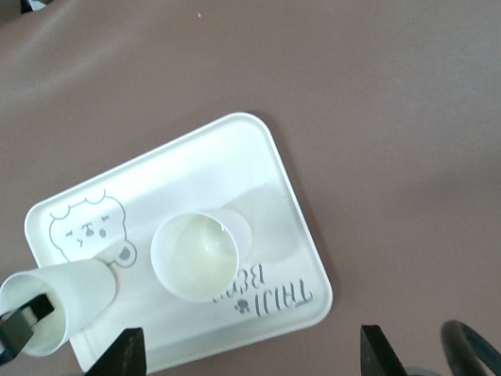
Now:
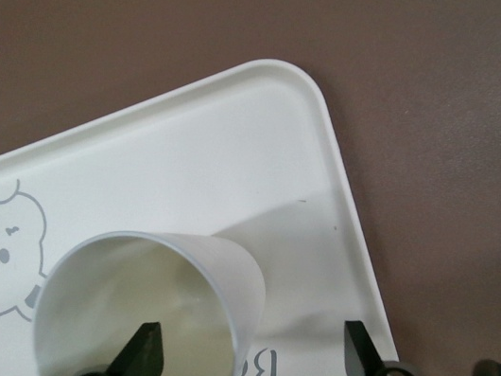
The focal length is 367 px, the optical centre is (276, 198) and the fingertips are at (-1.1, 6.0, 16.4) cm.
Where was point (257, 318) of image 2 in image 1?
[249, 248]
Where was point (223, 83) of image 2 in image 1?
[215, 127]
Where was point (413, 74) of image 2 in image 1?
[315, 112]
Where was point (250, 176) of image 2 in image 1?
[236, 174]
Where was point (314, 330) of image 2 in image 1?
[279, 251]
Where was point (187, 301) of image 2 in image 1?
[211, 244]
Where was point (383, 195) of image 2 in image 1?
[307, 177]
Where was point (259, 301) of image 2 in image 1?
[249, 239]
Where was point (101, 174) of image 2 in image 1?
[153, 181]
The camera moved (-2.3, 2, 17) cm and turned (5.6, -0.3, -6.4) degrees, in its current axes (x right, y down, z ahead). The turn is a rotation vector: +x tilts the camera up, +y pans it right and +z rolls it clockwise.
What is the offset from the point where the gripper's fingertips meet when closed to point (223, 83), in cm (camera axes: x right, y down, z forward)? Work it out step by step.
Same point in image 1: (215, 127)
Lens distortion: small
Corrected for the turn = (215, 127) rotated by (-5.6, 0.3, 6.4) degrees = (224, 157)
Parallax in y = 157 - 83 = 74 px
Pixels from centre = 157 - 198 = -41 px
Depth = (focal length × move down - pixels from centre × move ahead) / parallax = (367 × 2 - (-41) × 17) / 74 = (734 - (-697)) / 74 = 1431 / 74 = 19.3 cm
Right of the camera = (x - centre x) × depth / focal length = (223 - 276) × 19.3 / 367 = -2.8 cm
Down from the camera = (y - centre y) × depth / focal length = (83 - 198) × 19.3 / 367 = -6.0 cm
Offset = (right, down, depth) - fingertips = (-2.8, -6.0, 19.3) - (-1.1, 6.0, 16.4) = (-1.7, -12.0, 2.9) cm
Would the fingertips close on that exact spot? no
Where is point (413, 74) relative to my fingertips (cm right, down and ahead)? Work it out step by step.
Same point in image 1: (315, 112)
Lens distortion: small
Corrected for the turn = (315, 112) rotated by (-5.6, 0.3, 6.4) degrees = (323, 154)
Parallax in x = 323 - 413 = -90 px
Pixels from centre = 323 - 276 = 47 px
Depth = (focal length × move right - pixels from centre × move ahead) / parallax = (367 × (-2.3) - 47 × 17) / (-90) = (-844.1 - 799) / (-90) = -1643.1 / (-90) = 18.3 cm
Right of the camera = (x - centre x) × depth / focal length = (413 - 276) × 18.3 / 367 = 6.8 cm
Down from the camera = (y - centre y) × depth / focal length = (74 - 198) × 18.3 / 367 = -6.2 cm
Offset = (right, down, depth) - fingertips = (6.8, -6.2, 18.3) - (-1.1, 6.0, 16.4) = (7.9, -12.2, 1.9) cm
Would the fingertips close on that exact spot? no
